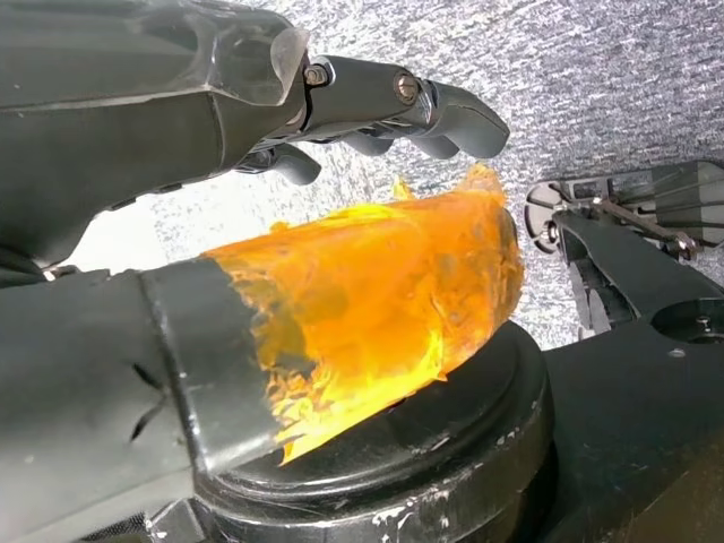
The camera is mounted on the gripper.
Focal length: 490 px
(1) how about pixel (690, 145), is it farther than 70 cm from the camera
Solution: No.
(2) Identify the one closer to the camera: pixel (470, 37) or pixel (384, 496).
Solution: Pixel (384, 496).
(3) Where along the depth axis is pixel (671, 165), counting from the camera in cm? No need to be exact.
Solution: Approx. 50 cm.
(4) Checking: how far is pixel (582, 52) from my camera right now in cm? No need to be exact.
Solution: Approx. 53 cm.
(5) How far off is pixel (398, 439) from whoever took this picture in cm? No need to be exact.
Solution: Approx. 11 cm.
